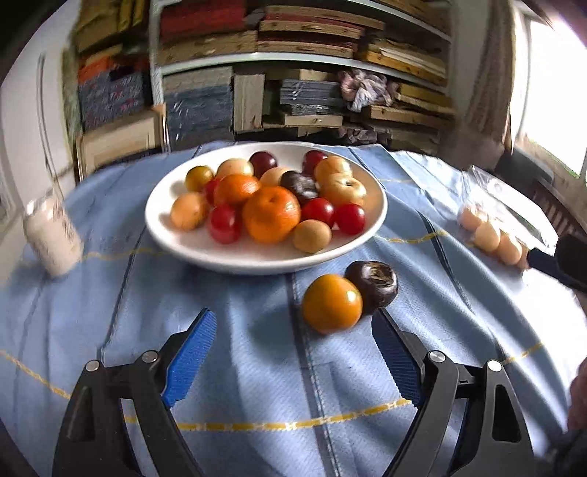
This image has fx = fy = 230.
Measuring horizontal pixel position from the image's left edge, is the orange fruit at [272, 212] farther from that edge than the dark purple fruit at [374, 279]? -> no
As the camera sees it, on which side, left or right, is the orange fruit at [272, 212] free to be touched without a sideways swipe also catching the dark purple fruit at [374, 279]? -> left
